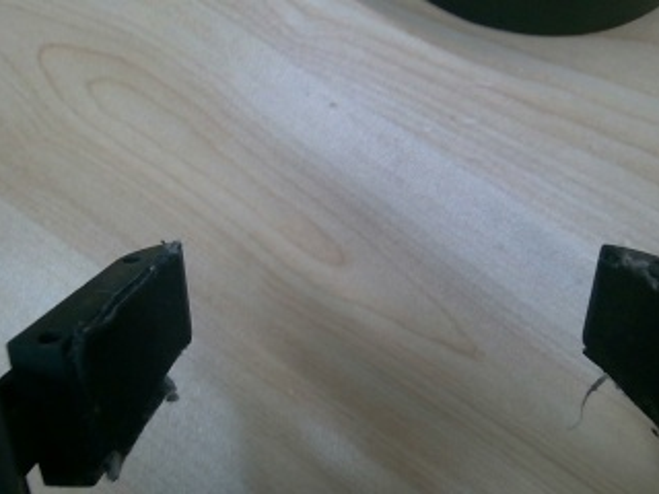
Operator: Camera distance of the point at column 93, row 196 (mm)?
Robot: 143 mm
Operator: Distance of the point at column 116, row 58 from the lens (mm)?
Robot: 152 mm
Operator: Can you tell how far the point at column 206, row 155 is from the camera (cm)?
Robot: 14.5 cm
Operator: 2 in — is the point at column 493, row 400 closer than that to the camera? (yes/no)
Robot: no
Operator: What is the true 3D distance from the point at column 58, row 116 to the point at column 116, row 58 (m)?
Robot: 0.027 m
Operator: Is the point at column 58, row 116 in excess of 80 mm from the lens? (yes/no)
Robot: yes
